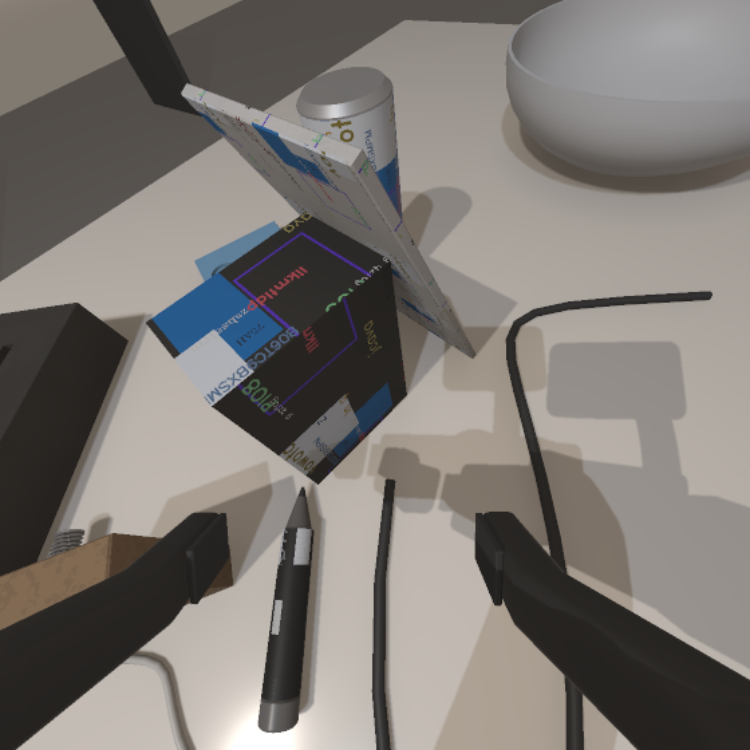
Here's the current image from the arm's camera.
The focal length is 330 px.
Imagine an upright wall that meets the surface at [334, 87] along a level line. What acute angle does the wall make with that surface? 90 deg
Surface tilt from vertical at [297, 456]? 0 deg
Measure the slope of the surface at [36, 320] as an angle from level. 0 deg
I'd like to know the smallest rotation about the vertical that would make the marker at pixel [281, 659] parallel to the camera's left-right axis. 90 deg
